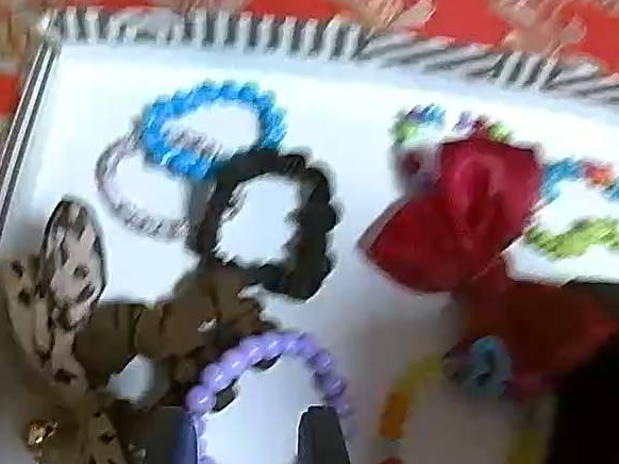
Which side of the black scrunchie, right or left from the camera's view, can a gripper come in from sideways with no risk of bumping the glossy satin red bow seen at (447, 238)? Left
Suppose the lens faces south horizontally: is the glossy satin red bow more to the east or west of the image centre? West
